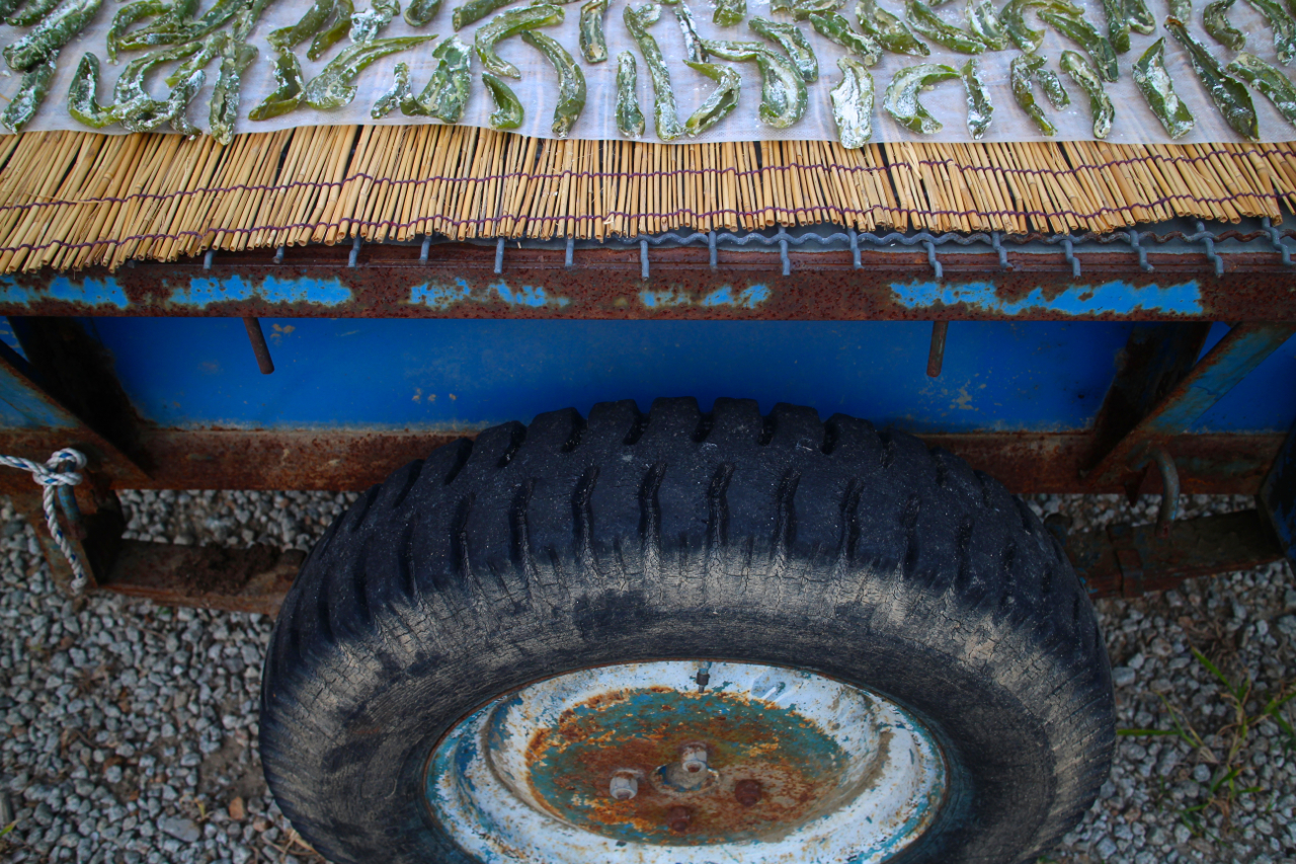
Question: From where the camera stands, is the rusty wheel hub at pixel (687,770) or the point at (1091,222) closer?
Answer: the point at (1091,222)

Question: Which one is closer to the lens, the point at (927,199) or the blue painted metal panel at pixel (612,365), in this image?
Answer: the point at (927,199)

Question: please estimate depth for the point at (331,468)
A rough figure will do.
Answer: 31 inches

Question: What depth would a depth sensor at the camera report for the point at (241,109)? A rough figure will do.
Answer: 25 inches

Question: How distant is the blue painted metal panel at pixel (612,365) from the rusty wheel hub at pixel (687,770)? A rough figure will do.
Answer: 11 inches

